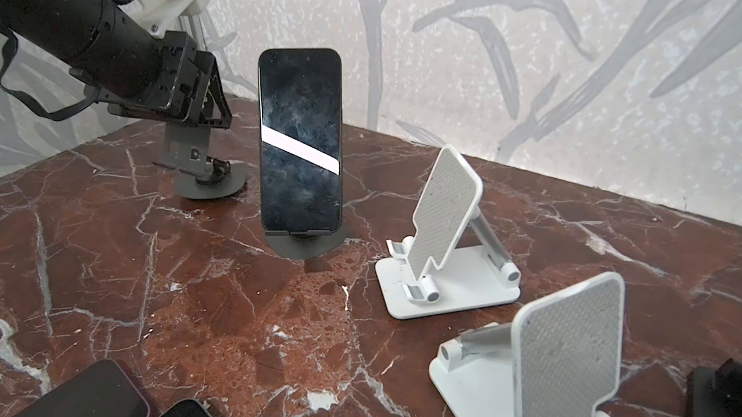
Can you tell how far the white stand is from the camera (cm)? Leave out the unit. 27.1
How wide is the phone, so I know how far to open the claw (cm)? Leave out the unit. 7.0
